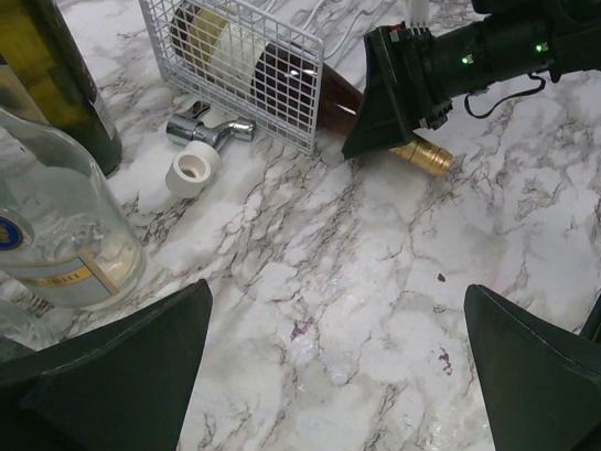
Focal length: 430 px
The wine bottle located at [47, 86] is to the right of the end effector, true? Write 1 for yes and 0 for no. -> 0
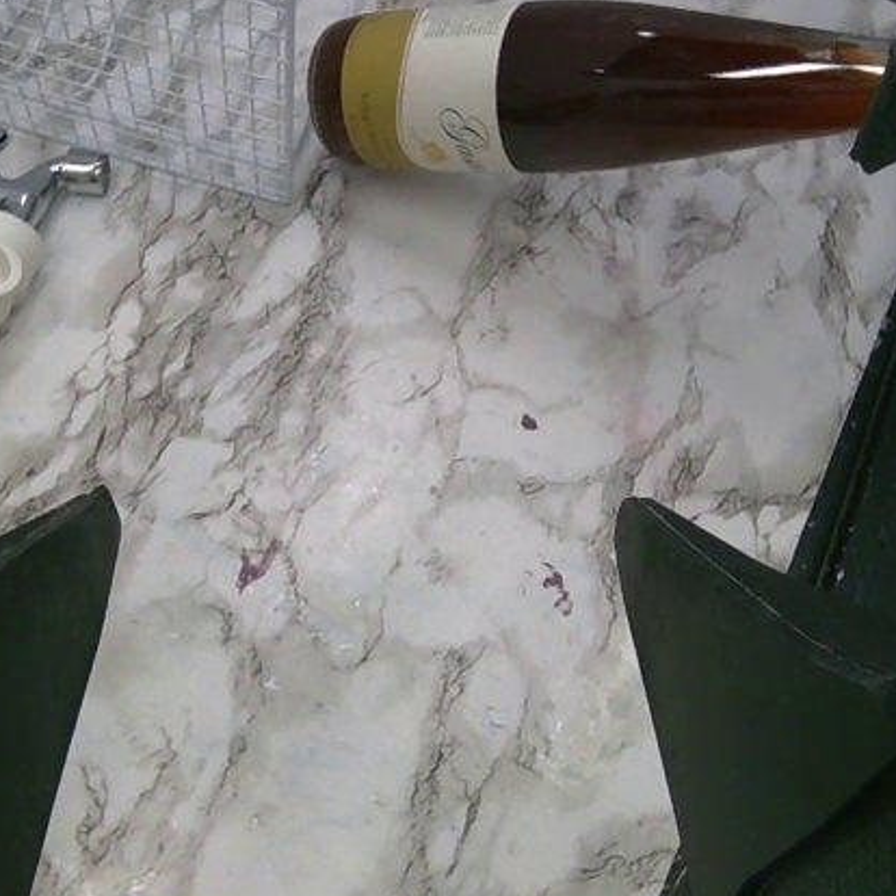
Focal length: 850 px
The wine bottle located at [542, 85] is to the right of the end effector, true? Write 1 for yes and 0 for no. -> 1
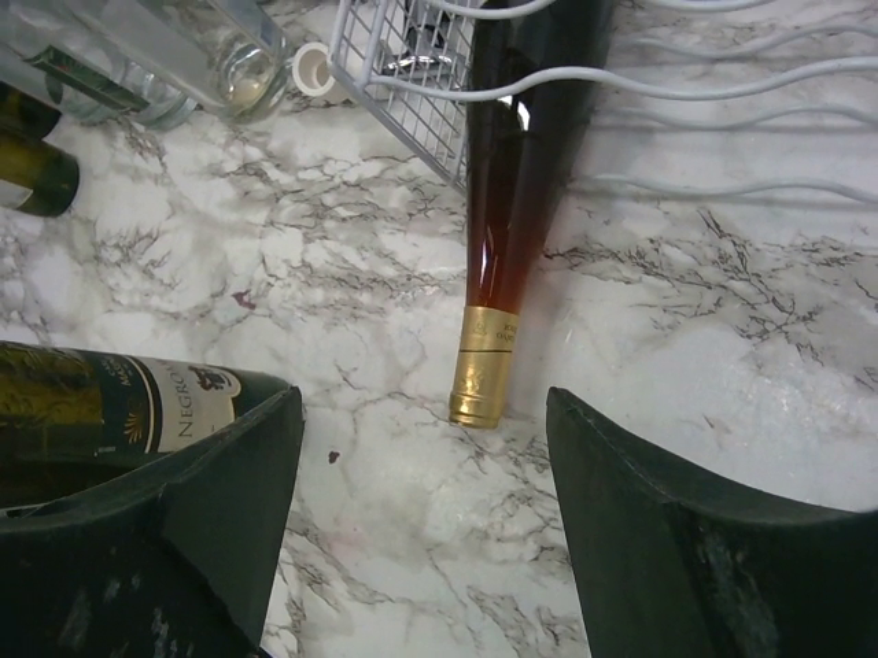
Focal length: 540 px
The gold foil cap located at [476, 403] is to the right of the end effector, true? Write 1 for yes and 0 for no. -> 1
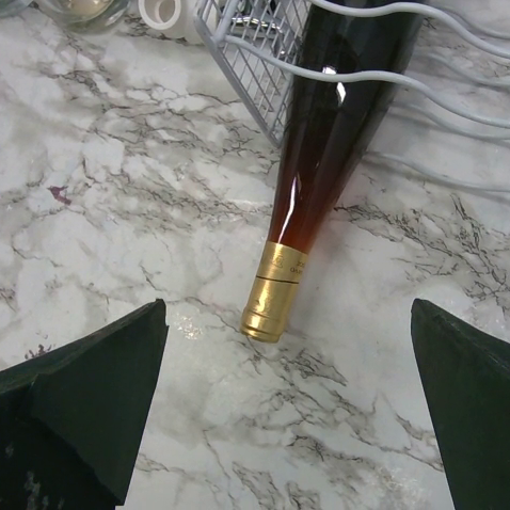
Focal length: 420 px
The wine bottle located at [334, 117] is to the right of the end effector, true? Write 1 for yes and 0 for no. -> 1
